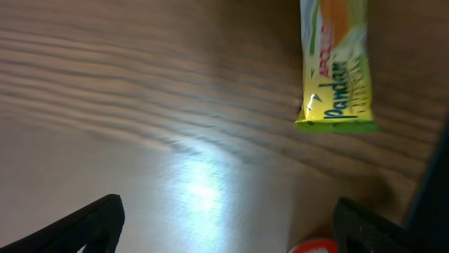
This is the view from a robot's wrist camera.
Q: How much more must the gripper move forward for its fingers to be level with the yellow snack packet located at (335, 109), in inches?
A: About 3.1 inches along the axis.
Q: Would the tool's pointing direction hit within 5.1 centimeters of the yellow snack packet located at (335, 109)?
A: nope
